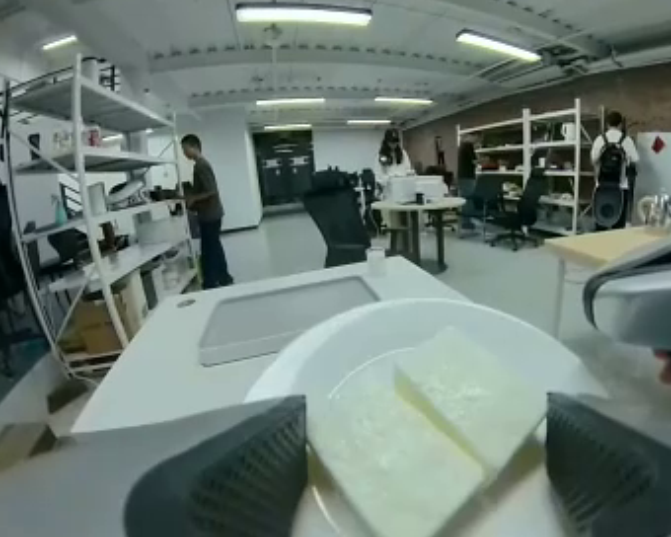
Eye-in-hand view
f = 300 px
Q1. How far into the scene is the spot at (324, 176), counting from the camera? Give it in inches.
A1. 79.2 in.

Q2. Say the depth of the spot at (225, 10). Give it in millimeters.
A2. 2385 mm.

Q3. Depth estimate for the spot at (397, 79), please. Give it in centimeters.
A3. 458.7 cm.

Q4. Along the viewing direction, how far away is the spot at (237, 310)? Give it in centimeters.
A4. 67.8 cm.

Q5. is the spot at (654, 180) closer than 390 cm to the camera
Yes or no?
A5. Yes.

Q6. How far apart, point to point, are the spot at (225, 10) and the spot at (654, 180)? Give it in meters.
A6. 4.502 m.

